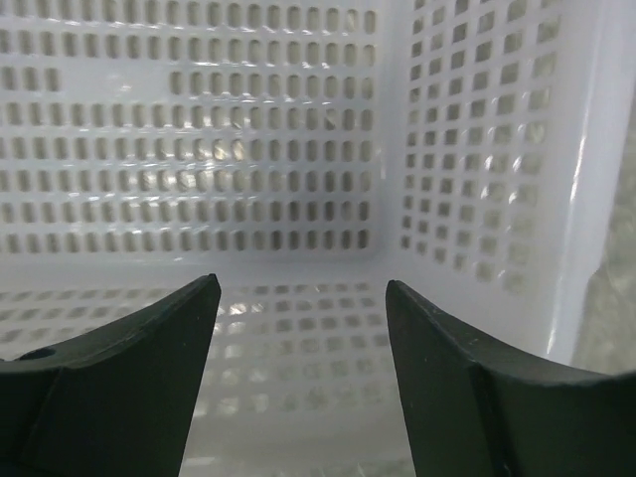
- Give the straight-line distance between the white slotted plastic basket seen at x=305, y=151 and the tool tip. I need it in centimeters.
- I estimate 8.9 centimeters.
